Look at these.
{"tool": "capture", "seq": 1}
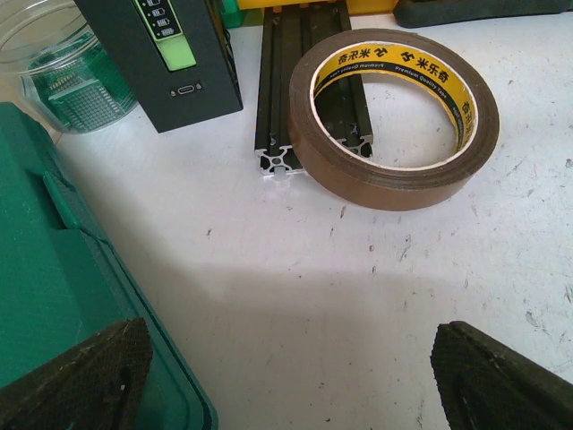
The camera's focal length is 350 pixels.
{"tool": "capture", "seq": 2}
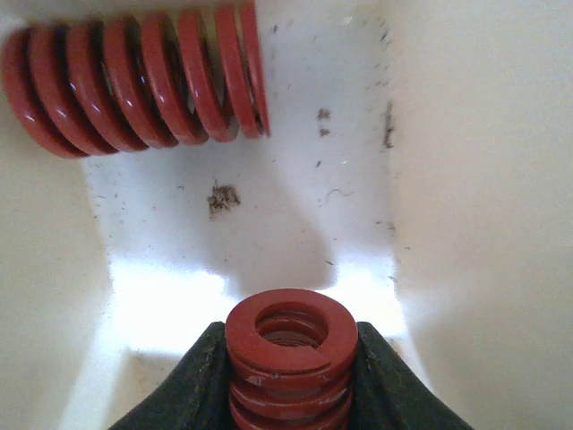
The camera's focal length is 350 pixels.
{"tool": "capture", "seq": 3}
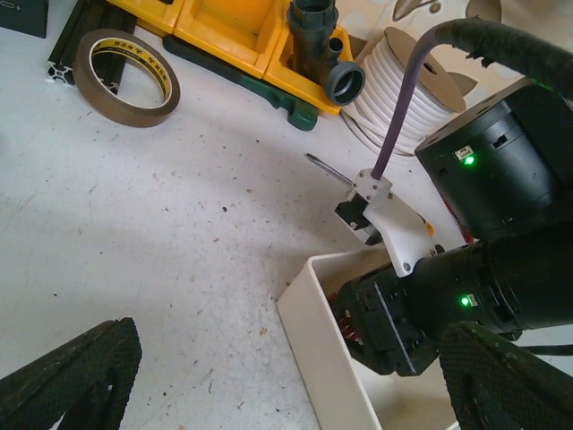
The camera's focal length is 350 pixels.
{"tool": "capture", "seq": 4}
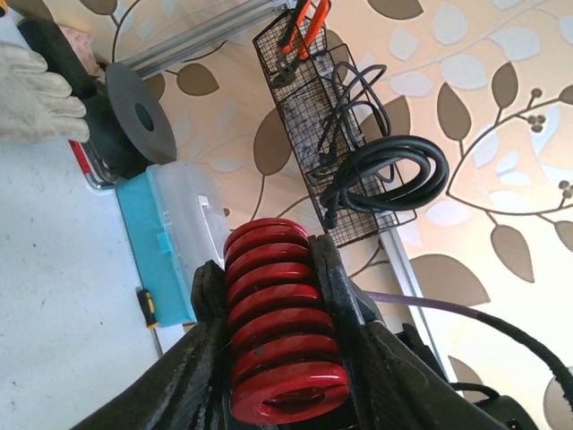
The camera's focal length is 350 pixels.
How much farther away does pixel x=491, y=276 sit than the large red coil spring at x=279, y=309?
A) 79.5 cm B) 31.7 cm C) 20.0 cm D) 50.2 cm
D) 50.2 cm
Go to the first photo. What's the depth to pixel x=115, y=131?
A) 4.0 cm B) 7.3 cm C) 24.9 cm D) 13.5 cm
C) 24.9 cm
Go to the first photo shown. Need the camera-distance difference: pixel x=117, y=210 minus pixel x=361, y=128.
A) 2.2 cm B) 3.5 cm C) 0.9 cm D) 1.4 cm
B) 3.5 cm
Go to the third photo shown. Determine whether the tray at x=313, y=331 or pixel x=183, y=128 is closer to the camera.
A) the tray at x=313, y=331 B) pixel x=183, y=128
A) the tray at x=313, y=331
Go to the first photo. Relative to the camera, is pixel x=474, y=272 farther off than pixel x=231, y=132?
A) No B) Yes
A) No
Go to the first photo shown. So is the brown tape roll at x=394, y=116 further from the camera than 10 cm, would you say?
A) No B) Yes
B) Yes
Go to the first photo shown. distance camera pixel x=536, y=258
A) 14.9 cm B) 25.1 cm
A) 14.9 cm
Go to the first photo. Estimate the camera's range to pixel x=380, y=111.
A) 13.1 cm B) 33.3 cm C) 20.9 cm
C) 20.9 cm
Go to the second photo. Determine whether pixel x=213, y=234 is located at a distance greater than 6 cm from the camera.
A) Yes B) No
A) Yes
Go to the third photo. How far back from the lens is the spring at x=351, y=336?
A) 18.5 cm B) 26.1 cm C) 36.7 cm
B) 26.1 cm
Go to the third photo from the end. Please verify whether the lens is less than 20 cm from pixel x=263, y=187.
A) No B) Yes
B) Yes
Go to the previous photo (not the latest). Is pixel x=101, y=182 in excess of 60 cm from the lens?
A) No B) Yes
A) No
